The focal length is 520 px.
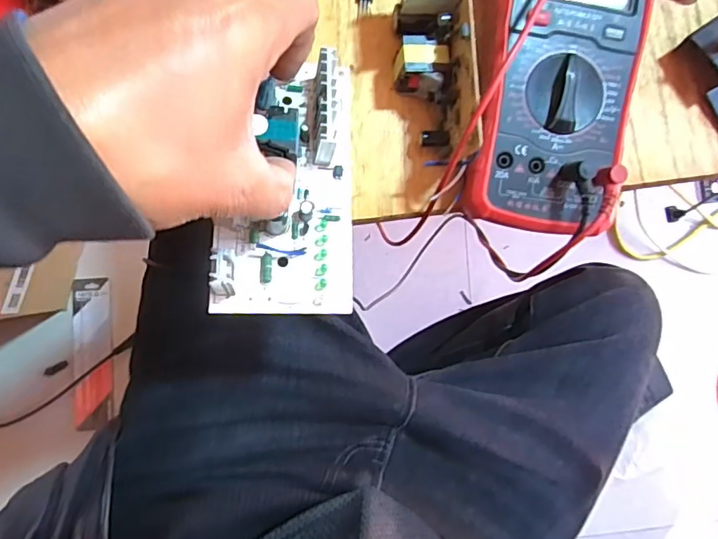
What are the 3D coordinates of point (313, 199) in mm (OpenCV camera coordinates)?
(-24, -39, 285)

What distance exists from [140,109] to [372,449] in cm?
34.1

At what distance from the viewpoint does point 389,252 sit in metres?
0.855

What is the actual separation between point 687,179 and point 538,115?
0.426 ft

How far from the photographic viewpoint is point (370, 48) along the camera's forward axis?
320 millimetres

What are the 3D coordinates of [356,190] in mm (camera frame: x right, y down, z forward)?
(-1, -49, 320)

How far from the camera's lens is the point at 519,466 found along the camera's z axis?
1.450ft

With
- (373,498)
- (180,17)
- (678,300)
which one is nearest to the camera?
(180,17)

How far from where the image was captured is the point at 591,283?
53.2cm

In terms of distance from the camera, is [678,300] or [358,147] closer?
[358,147]

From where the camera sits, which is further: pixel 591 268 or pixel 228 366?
pixel 591 268

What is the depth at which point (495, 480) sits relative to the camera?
1.447 ft

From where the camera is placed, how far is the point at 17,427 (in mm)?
847

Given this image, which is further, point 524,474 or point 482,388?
point 482,388

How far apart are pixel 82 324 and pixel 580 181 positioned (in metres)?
0.805

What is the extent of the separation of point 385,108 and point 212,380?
0.233 metres

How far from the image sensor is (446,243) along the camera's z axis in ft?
2.889

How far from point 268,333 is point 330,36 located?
0.705 ft

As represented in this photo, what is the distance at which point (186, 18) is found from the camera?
0.165 meters

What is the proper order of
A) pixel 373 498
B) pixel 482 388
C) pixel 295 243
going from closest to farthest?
pixel 295 243 → pixel 373 498 → pixel 482 388

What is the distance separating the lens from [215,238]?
0.896ft

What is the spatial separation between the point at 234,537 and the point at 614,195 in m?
0.320

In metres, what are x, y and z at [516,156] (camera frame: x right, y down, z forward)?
(0.089, -0.064, 0.287)
